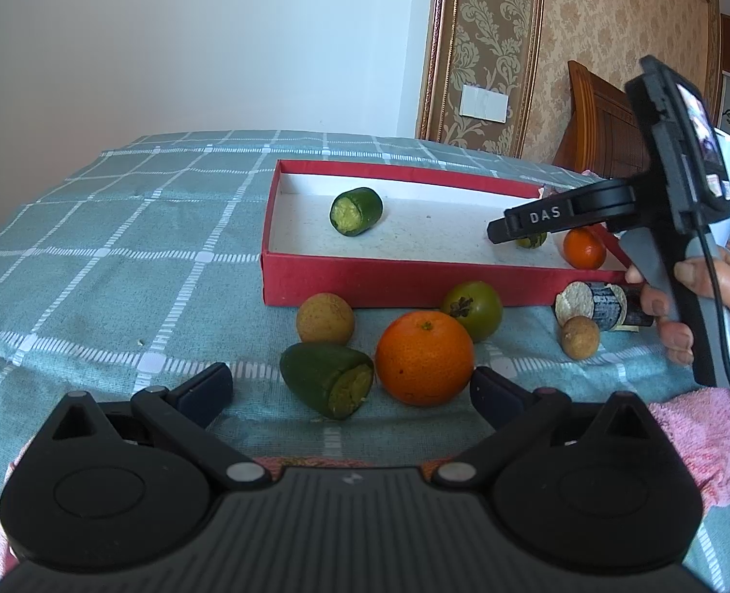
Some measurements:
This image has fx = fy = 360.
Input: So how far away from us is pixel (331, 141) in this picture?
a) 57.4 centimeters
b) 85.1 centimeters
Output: a
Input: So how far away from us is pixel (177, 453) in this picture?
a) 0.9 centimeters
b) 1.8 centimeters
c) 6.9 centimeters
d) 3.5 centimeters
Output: c
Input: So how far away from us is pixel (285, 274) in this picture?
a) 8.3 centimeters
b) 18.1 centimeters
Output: b
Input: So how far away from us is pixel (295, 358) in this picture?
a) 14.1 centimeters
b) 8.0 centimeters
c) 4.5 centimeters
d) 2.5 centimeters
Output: a
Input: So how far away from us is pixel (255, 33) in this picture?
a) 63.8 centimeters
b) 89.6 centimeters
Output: a
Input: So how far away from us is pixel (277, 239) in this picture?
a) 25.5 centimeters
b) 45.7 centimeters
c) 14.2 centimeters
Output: a
